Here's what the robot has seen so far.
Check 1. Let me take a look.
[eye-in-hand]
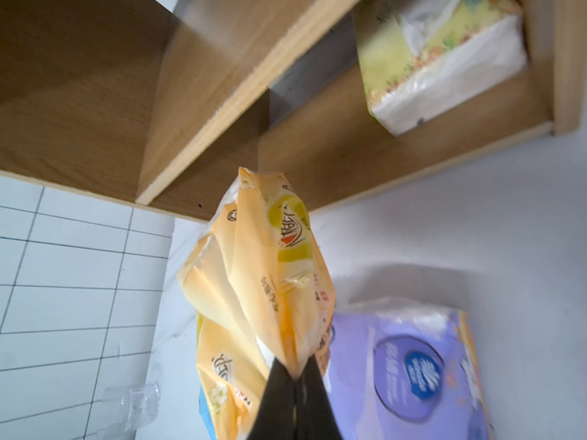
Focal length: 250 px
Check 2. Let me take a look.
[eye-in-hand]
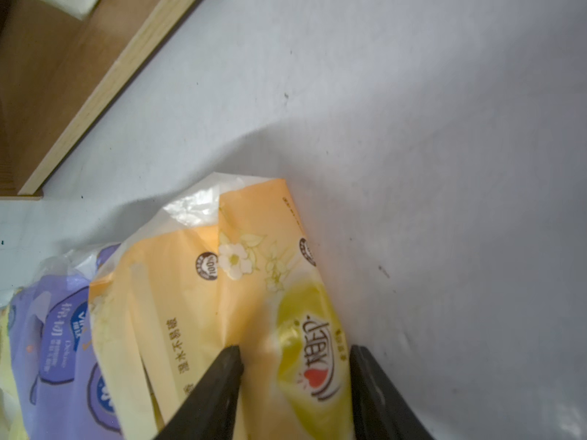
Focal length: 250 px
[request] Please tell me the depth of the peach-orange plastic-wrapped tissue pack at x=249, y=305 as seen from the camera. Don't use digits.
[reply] eight centimetres
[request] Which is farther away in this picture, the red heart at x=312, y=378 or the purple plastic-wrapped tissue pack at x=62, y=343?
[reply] the purple plastic-wrapped tissue pack
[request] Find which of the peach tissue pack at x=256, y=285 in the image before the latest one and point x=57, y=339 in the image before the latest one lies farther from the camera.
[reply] point x=57, y=339 in the image before the latest one
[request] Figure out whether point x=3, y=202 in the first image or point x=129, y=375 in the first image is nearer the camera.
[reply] point x=3, y=202 in the first image
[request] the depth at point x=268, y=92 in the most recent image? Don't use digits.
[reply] eleven centimetres
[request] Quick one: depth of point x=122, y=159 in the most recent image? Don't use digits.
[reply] eighteen centimetres
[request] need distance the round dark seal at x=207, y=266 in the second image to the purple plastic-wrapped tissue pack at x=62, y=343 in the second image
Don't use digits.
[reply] nine centimetres
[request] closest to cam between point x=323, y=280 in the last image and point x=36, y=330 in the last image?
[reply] point x=323, y=280 in the last image
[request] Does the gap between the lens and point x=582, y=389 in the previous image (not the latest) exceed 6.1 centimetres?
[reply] yes
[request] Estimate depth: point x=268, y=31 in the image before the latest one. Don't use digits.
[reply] twelve centimetres
